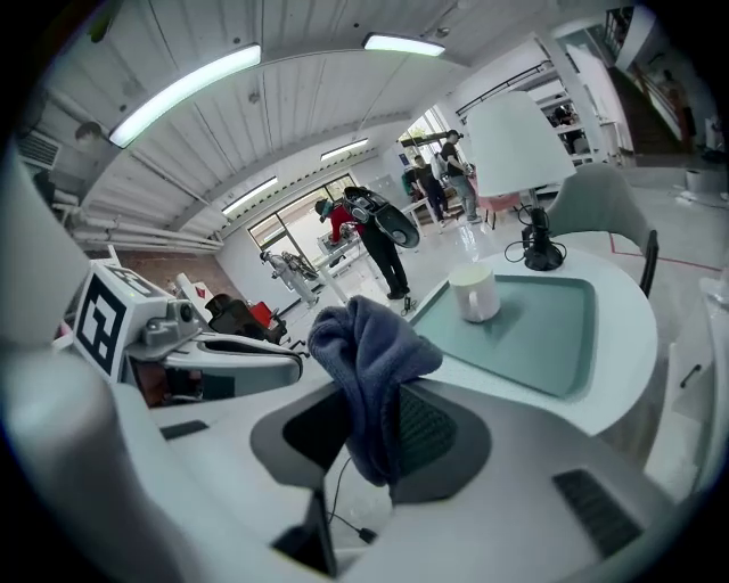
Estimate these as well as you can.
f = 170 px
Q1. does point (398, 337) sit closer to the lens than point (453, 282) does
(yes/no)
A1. Yes

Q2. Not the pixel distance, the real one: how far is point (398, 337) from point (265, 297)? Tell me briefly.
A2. 4817 mm

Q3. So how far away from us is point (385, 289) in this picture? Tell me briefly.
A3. Maybe 2306 mm.

